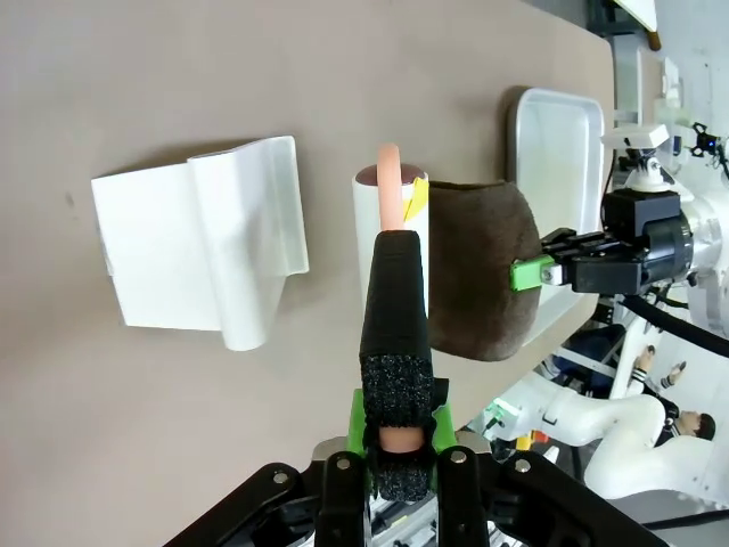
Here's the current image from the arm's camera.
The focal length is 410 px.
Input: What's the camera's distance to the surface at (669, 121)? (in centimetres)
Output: 139.7
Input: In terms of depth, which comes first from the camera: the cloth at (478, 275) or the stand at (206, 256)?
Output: stand
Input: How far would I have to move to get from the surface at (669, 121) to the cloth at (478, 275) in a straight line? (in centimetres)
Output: 179.3
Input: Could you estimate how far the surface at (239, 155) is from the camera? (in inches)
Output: 7.7
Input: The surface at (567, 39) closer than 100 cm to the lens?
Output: Yes
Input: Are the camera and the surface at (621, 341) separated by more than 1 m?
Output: Yes
